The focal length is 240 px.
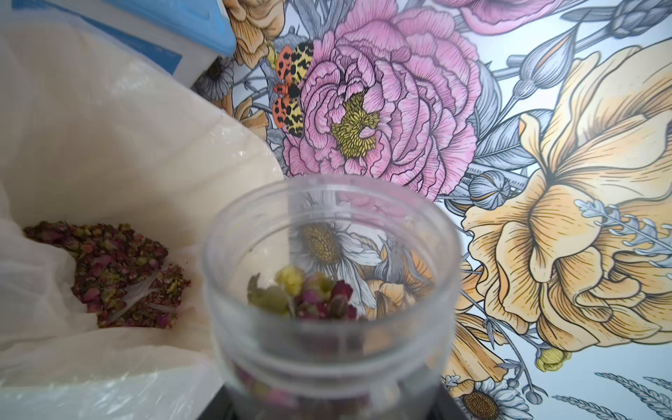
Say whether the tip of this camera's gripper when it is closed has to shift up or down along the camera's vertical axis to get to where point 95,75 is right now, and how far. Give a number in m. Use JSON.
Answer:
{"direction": "up", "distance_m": 0.149}

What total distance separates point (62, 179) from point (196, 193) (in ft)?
0.397

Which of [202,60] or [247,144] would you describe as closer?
[247,144]

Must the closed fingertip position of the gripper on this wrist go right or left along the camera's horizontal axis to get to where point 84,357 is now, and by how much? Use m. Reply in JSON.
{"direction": "left", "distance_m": 0.119}

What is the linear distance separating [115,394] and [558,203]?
1.493 ft

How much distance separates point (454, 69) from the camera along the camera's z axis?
12.81 inches

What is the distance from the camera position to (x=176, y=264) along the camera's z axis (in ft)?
1.098

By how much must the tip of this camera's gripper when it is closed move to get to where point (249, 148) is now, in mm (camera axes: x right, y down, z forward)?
(-89, -123, 162)

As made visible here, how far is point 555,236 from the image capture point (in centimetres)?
31.4

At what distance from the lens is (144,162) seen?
249 mm

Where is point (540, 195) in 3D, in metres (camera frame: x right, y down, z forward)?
(0.280, -0.029, 0.312)

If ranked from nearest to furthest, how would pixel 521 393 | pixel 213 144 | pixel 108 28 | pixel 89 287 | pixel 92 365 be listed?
pixel 92 365
pixel 213 144
pixel 89 287
pixel 108 28
pixel 521 393

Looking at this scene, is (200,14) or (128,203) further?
(200,14)

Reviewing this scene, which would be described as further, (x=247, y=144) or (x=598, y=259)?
(x=598, y=259)

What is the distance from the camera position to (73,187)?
0.254 m

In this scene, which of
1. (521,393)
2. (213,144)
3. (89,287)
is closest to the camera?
(213,144)

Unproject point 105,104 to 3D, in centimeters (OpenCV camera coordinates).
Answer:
(-18.1, -8.6, 18.9)

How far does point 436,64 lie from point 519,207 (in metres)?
0.221

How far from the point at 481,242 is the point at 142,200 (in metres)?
0.476

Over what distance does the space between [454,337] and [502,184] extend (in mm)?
252

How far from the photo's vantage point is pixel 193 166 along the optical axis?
268mm

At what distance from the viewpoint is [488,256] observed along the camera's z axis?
1.173 feet

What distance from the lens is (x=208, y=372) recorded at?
0.472 ft

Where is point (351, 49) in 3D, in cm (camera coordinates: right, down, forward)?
(3.6, -26.0, 38.5)

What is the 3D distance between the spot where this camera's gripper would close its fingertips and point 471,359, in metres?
0.431

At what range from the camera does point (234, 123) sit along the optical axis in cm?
24.0

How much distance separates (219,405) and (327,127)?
0.428m
